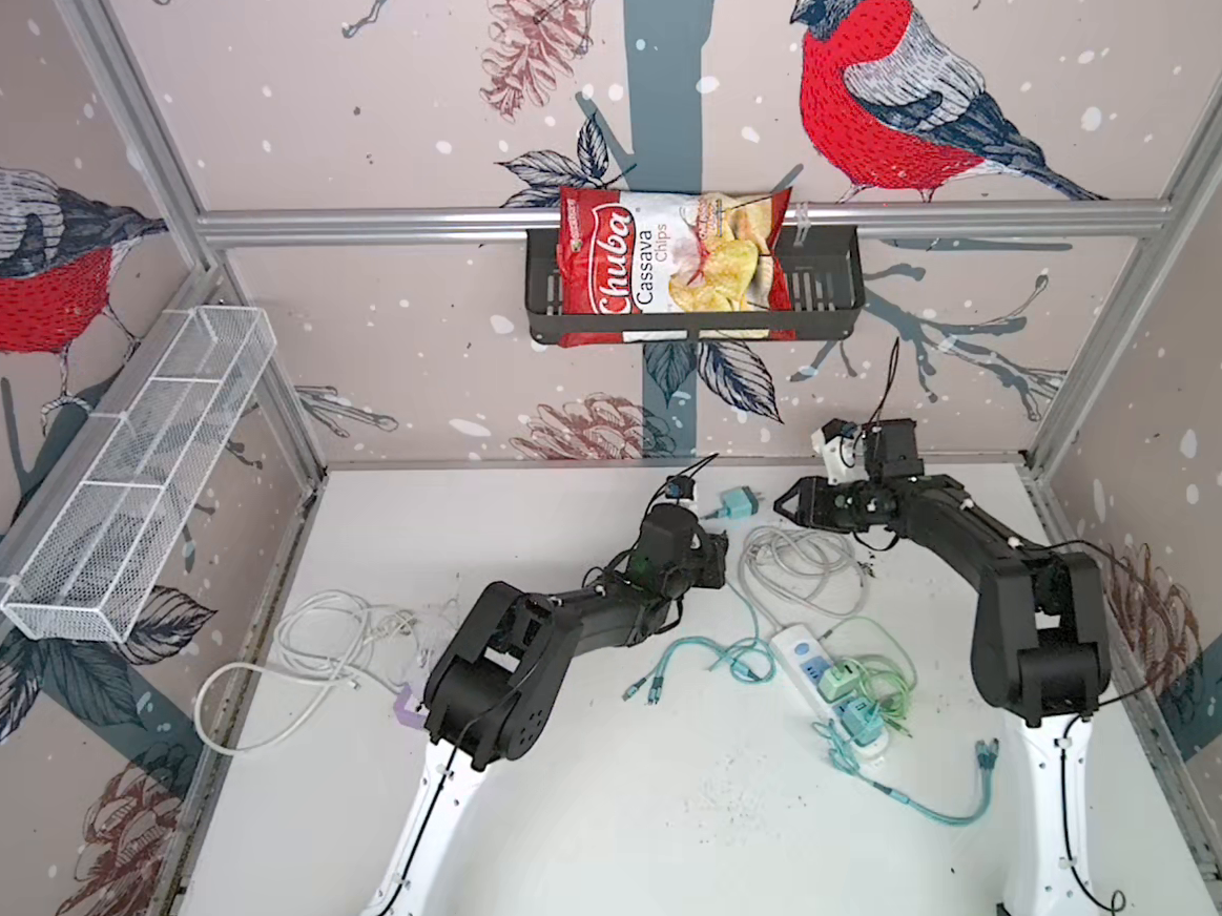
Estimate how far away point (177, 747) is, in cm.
93.0
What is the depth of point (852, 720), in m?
0.882
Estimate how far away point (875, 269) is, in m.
1.047
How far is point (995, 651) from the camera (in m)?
0.644
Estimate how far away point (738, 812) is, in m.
0.876
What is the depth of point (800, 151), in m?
0.931
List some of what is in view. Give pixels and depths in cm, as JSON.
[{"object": "white wire mesh shelf", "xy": [144, 465], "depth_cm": 81.1}, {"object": "red cassava chips bag", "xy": [620, 251], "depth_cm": 90.8}]
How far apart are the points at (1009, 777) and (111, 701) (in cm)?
90.3
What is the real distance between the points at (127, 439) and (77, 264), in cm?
19.0
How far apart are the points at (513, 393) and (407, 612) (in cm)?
38.0
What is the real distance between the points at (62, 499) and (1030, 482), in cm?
131.6
